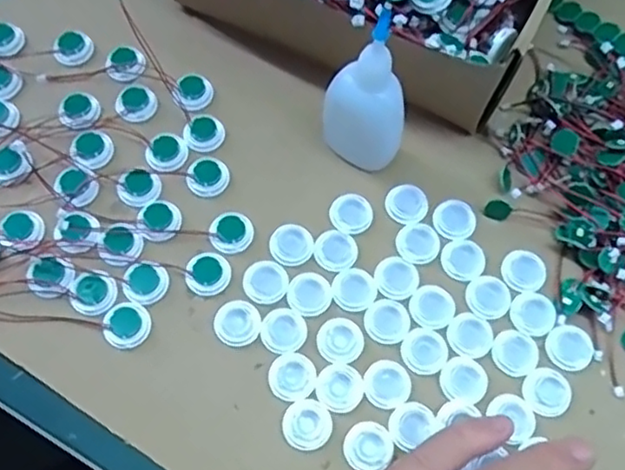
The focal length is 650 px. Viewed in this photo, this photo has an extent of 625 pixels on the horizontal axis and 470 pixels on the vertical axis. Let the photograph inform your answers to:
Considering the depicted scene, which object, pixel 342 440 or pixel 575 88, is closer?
pixel 342 440

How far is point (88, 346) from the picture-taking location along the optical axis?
31.9 centimetres

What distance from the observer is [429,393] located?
1.043ft

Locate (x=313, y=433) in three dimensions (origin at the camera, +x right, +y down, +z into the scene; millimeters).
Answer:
(1, 93, 308)

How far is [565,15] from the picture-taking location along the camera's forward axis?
41.1 cm

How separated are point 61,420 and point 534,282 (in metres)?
0.244

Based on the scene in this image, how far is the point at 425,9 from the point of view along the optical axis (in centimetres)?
33.5

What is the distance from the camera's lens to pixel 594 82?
0.391 meters

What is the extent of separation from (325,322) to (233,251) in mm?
61

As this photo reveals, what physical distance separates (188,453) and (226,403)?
0.092 ft

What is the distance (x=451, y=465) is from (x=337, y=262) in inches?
4.51

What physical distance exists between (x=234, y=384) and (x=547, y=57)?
270 millimetres

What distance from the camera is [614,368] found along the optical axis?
1.076ft

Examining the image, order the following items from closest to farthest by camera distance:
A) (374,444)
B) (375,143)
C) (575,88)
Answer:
(374,444) → (375,143) → (575,88)

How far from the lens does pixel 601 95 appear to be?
385mm

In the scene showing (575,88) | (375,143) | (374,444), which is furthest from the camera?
(575,88)

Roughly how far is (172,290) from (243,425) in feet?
0.249

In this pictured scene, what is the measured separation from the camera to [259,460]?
30.5 cm

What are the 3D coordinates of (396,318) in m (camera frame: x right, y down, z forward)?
(0.042, 0.042, 0.333)

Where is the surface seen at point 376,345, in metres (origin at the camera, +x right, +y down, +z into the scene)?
(0.032, 0.055, 0.327)

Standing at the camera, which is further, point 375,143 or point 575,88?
point 575,88

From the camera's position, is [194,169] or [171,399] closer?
[171,399]

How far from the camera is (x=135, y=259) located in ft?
1.103
